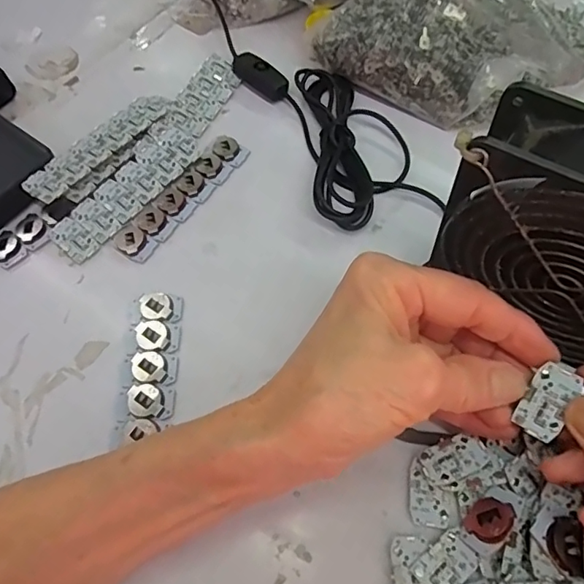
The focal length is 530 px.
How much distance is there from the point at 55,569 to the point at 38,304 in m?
0.155

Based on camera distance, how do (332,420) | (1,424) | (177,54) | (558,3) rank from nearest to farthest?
(332,420)
(1,424)
(558,3)
(177,54)

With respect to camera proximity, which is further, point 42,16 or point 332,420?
point 42,16

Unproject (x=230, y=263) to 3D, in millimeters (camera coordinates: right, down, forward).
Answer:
(-37, -17, 316)

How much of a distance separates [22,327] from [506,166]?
10.49 inches

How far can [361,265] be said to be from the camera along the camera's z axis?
0.208 metres

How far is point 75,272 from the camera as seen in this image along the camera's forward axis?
31.6 centimetres

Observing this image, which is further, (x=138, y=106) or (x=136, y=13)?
(x=136, y=13)

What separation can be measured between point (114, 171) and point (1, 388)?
5.74 inches

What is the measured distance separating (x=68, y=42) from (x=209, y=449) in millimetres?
407

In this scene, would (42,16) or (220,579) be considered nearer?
(220,579)

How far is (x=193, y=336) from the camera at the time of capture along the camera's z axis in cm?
29.2

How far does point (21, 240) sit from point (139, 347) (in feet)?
0.366

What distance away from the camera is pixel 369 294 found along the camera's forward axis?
202mm

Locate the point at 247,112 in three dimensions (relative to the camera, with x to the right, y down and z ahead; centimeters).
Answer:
(-3.2, -12.9, 37.5)

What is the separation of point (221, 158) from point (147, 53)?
13.9 centimetres

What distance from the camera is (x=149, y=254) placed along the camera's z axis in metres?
0.320

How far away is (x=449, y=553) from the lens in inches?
9.07

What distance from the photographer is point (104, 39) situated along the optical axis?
43.3 centimetres

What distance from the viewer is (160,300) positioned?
0.978 feet

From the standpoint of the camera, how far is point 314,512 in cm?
24.7

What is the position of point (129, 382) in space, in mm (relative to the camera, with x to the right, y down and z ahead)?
(-86, 48, 280)

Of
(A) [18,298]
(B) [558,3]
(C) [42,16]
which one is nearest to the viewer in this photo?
(A) [18,298]
